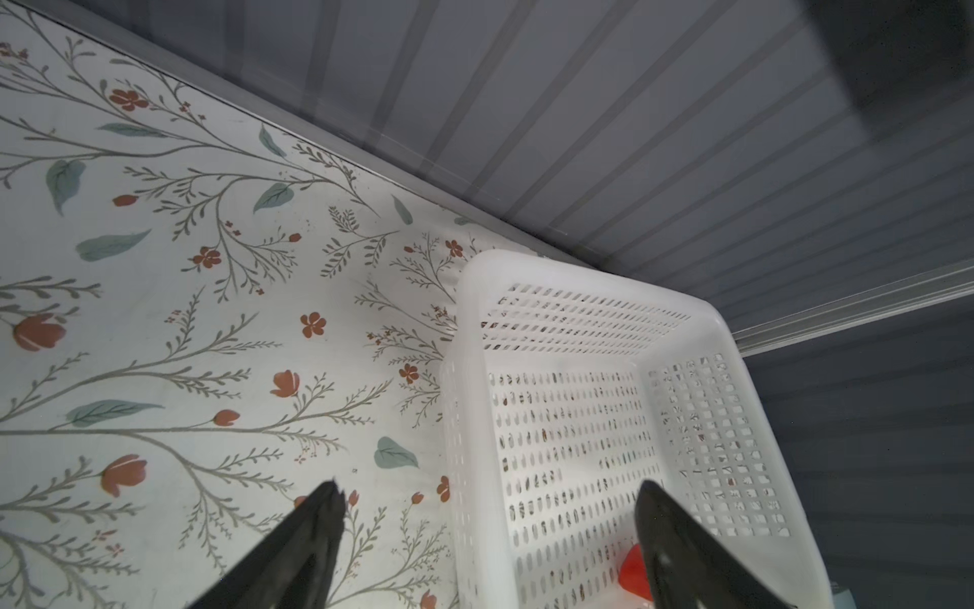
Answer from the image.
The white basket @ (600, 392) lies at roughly 371 millimeters from the camera.
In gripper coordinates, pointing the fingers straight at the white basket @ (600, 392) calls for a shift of 123 millimeters to the right and 159 millimeters down.
